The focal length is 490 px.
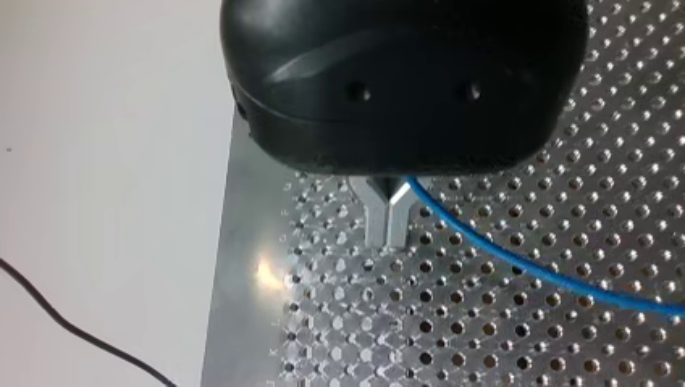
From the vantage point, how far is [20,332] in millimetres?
384

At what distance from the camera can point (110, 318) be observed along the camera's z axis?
1.234 feet

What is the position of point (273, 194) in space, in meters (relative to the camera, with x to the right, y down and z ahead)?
(-0.056, -0.011, 0.373)

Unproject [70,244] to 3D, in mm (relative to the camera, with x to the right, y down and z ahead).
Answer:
(-225, 29, 399)

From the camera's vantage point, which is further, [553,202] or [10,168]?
[10,168]

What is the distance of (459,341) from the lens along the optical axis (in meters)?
0.322

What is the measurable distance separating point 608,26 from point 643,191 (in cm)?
13.0

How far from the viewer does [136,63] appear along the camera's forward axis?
1.440 ft

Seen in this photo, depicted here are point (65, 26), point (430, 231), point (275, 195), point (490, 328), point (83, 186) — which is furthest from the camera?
point (65, 26)

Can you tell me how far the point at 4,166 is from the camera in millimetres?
429

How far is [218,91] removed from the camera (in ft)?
1.362

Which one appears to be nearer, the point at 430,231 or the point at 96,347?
the point at 430,231

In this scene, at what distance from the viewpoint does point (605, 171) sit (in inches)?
13.31

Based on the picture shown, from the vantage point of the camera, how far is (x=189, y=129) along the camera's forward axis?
41.1 centimetres

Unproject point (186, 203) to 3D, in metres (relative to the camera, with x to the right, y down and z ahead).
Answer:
(-0.129, -0.004, 0.393)

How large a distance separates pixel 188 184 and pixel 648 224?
336 millimetres

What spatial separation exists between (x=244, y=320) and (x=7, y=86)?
0.326 metres

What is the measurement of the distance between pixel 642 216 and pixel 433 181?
0.138 m

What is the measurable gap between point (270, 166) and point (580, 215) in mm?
226

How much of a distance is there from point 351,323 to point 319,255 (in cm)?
5.3

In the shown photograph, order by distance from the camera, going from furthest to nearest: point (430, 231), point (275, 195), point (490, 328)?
point (275, 195) > point (430, 231) > point (490, 328)

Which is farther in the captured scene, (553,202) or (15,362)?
(15,362)

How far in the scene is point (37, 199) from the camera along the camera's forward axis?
0.415 meters
